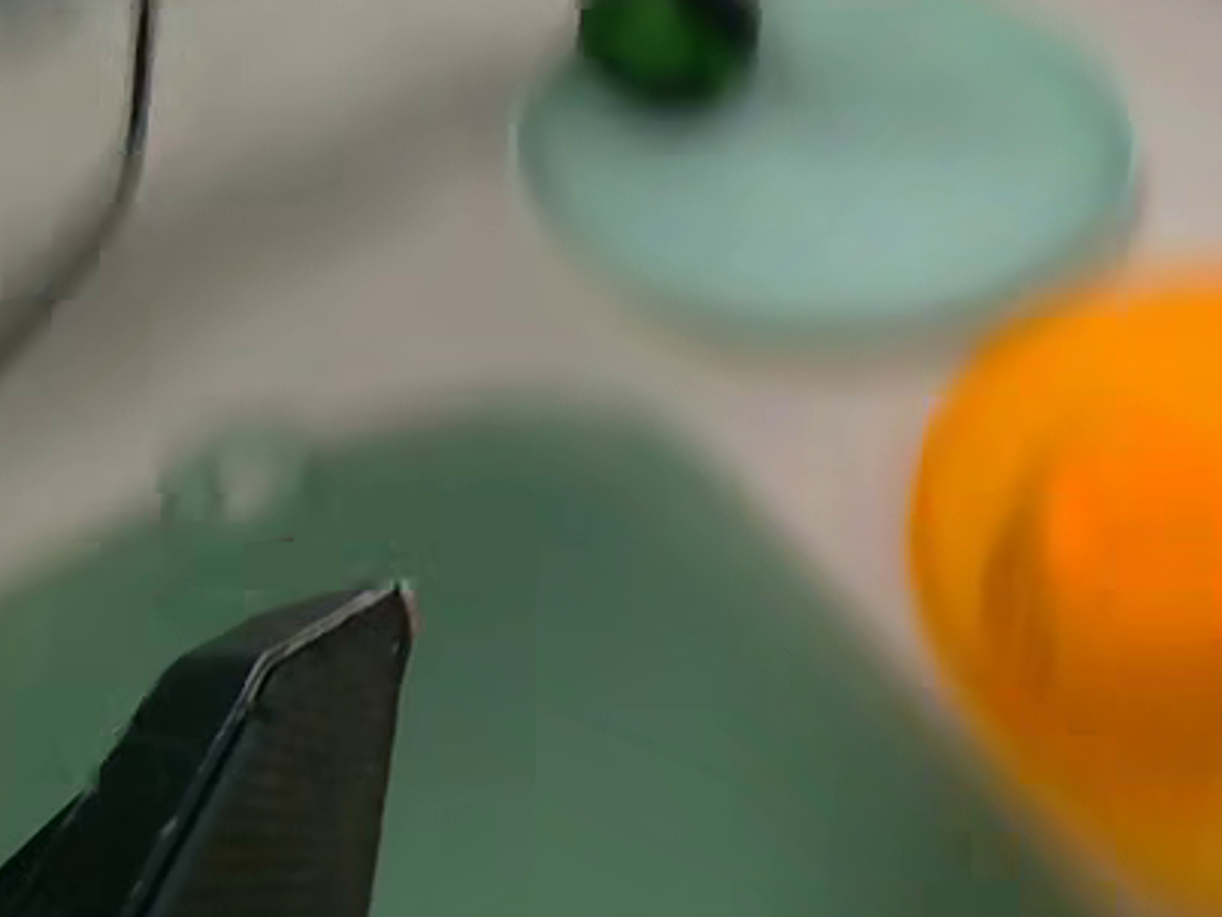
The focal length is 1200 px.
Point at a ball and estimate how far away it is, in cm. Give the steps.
Pixel: (666, 16)
Edges: (579, 18), (757, 18)
Span in the image = 757 - 579 = 178 px
Physical span: about 6.2 cm
Distance = focal length * physical span / span in the image = 1200 * 6.2 / 178 = 41.8 cm
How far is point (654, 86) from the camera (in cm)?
41.3
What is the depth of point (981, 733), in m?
0.26
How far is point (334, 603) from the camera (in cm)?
9.0
